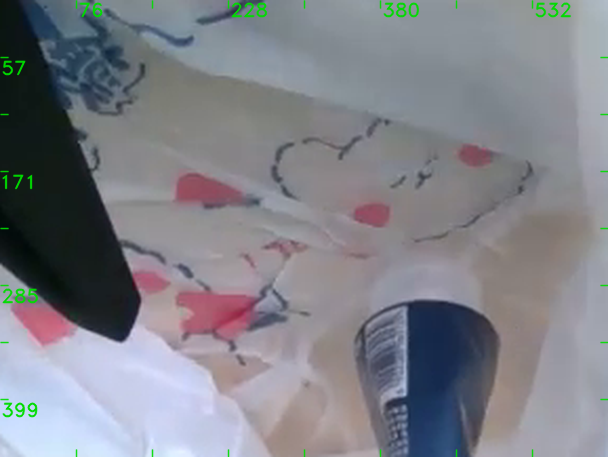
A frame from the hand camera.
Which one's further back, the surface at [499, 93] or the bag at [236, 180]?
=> the bag at [236, 180]
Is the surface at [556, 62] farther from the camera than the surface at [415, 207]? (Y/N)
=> N
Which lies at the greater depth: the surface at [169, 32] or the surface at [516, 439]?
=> the surface at [516, 439]
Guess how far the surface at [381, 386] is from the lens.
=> roughly 23.6 centimetres
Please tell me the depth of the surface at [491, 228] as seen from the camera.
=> roughly 25.6 centimetres
